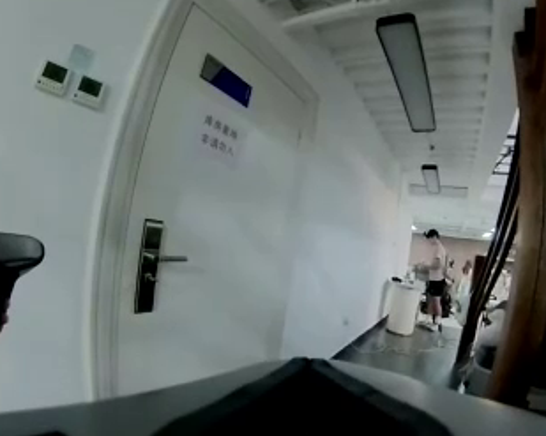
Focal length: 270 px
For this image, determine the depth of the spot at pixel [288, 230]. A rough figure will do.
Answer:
About 152 cm.
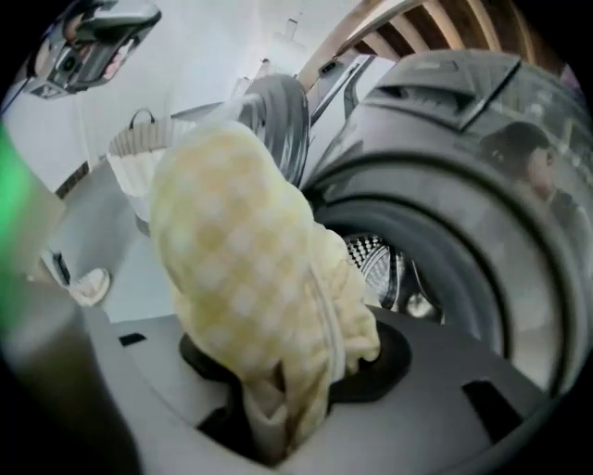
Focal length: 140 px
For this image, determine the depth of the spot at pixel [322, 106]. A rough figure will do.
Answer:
About 45 cm.
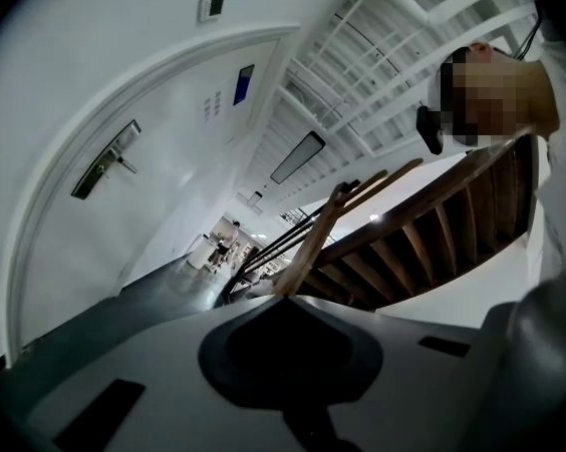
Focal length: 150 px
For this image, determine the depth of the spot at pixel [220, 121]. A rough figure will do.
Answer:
About 82 cm.
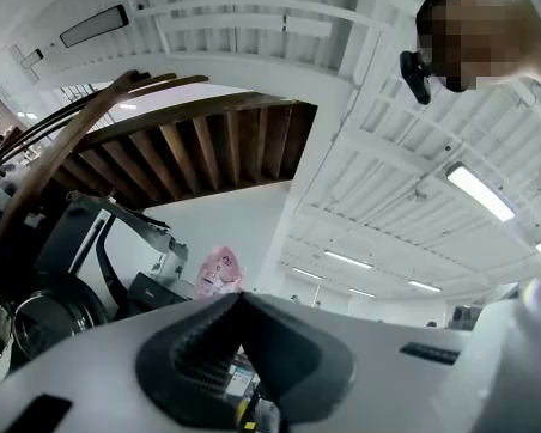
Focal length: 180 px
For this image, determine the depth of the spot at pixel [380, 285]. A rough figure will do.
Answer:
About 525 cm.
